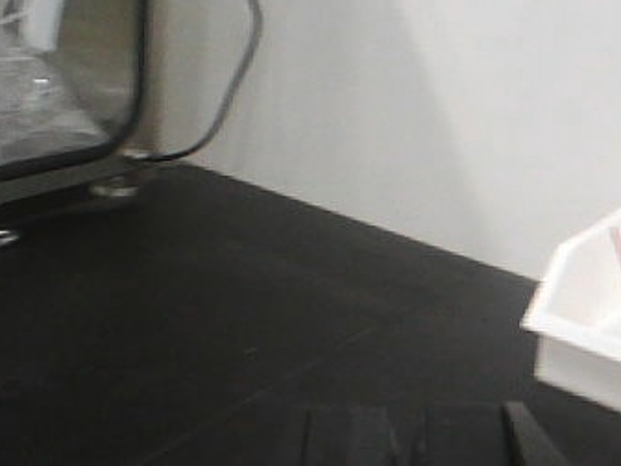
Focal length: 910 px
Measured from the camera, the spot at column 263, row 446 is 62.5 centimeters away.
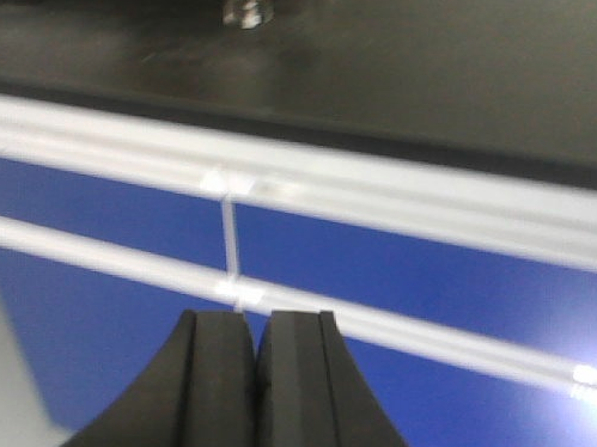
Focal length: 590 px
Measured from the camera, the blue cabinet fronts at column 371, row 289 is 58.7 centimeters away.
